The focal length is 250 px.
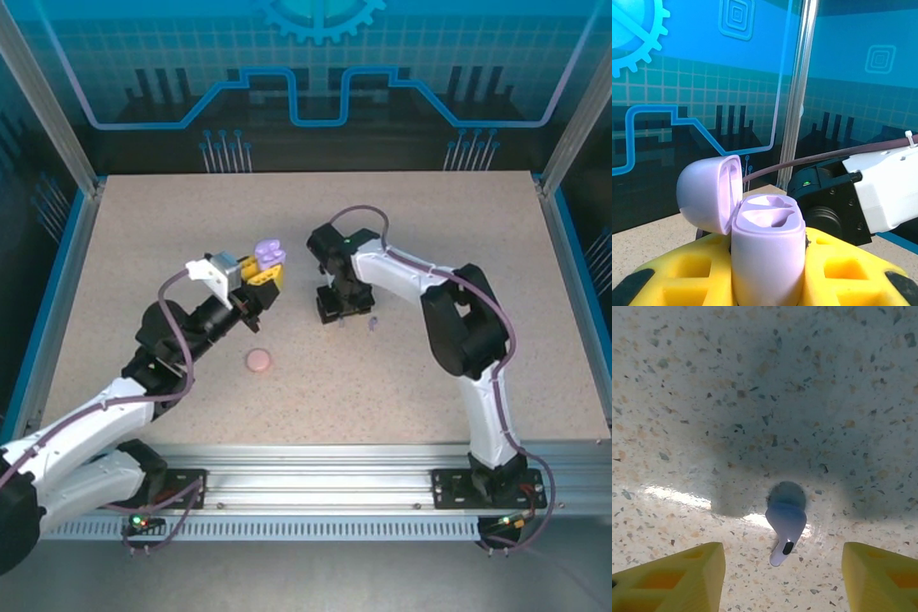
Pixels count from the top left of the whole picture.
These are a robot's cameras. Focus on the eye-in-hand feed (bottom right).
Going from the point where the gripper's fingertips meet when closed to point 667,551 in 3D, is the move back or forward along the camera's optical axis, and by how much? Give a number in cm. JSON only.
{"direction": "forward", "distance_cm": 2.7}

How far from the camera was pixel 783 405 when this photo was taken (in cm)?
9.0

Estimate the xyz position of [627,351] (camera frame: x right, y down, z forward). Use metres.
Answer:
(-0.048, -0.037, 0.089)

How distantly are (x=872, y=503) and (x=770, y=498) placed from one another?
1.66 inches

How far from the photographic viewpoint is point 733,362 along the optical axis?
0.09 metres

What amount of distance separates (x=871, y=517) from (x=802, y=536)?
0.03 m

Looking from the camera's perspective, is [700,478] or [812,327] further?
[700,478]

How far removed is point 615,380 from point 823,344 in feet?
0.25

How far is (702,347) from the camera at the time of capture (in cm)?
8.6

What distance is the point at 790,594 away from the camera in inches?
4.76

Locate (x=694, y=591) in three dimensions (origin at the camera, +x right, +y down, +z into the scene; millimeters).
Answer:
(-18, 35, 66)

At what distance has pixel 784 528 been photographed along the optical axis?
0.307 feet

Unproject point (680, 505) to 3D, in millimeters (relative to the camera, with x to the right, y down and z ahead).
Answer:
(-36, 20, 109)

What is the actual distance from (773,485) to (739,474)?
14 millimetres

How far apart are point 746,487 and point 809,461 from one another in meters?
0.03

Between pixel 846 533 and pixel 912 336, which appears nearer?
pixel 912 336

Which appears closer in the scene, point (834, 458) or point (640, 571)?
point (640, 571)

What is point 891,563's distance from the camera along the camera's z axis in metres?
0.07

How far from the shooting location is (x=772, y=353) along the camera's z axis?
0.276ft

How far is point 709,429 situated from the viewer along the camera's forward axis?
0.10 metres

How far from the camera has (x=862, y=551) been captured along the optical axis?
0.08 m

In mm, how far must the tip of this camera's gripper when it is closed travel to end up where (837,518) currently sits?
28

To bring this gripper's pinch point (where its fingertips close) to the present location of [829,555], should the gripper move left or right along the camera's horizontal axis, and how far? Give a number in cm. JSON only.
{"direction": "right", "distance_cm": 2.2}

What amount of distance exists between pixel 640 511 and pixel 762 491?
56 mm

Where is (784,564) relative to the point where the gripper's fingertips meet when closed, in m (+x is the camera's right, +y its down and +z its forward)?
(0.002, 0.013, 0.022)
